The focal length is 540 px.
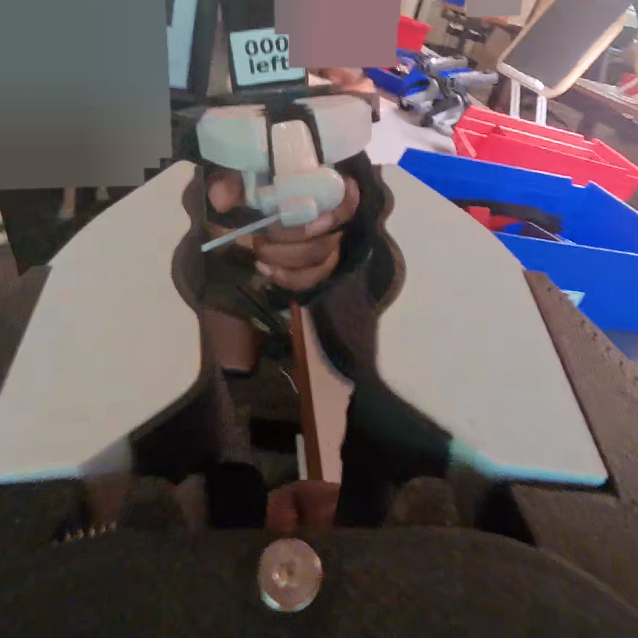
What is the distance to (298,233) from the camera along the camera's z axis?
0.254 metres

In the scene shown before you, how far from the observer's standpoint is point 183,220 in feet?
0.335

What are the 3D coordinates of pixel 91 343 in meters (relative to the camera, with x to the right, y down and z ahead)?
(-0.033, 0.003, 0.079)

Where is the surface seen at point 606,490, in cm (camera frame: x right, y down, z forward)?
(3.2, 1.8, 6.9)

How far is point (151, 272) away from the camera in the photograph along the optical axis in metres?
0.091

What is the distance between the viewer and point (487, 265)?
0.097 m

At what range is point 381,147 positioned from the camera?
1006 mm

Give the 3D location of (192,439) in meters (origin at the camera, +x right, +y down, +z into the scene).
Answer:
(-0.018, 0.015, 0.077)

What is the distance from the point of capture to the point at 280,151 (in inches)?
6.26

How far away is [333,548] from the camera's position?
0.058m

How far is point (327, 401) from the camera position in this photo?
42.8 centimetres

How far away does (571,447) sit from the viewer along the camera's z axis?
0.237 ft
